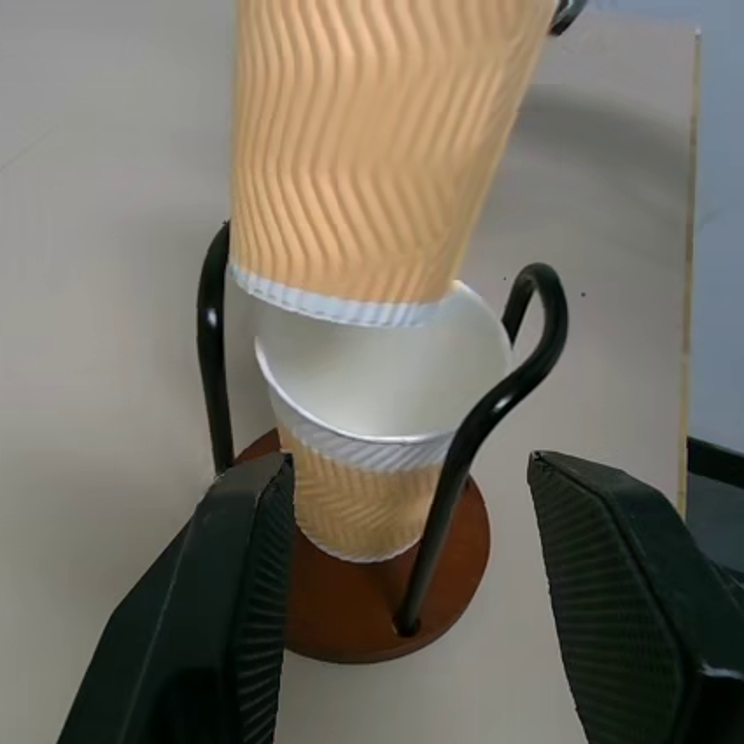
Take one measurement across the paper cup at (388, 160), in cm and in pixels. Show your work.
Real size ≈ 5.2 cm
Edges: (235, 156), (495, 163)
Size in the image = √((495 - 235)² + (163 - 156)²) = 260 px
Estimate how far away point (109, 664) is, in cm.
6.4
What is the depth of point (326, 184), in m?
0.13
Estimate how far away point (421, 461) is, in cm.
17.9
